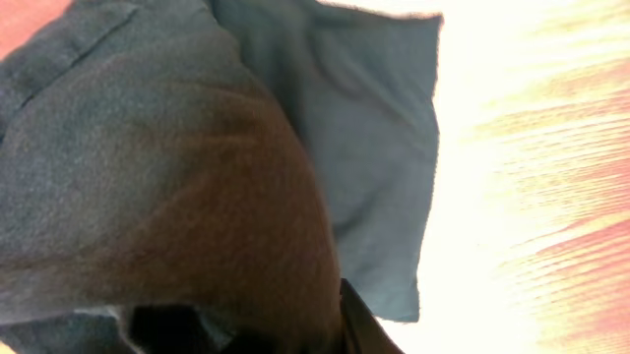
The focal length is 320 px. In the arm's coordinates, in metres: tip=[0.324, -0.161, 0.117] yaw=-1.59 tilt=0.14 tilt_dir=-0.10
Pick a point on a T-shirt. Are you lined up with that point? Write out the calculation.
T-shirt: pixel (198, 177)
Going straight down, the gripper lands at: (313, 175)
Offset right in the picture ~ -0.048 m
Offset up in the picture ~ 0.018 m
Picture right, in the arm's axes = (cos(yaw), sin(yaw)) = (cos(-1.59), sin(-1.59)) = (-0.019, -1.000)
Picture up, in the arm's axes = (-sin(yaw), cos(yaw)) = (1.000, -0.019)
Move = offset right * picture right + offset up * picture up = -0.048 * (-0.019, -1.000) + 0.018 * (1.000, -0.019) = (0.019, 0.048) m
New position = tip + move = (0.324, -0.161) + (0.019, 0.048) = (0.343, -0.113) m
Length of the move = sqrt(0.019**2 + 0.048**2) = 0.052 m
Lined up (within 0.02 m)? 0.052 >= 0.02, so no
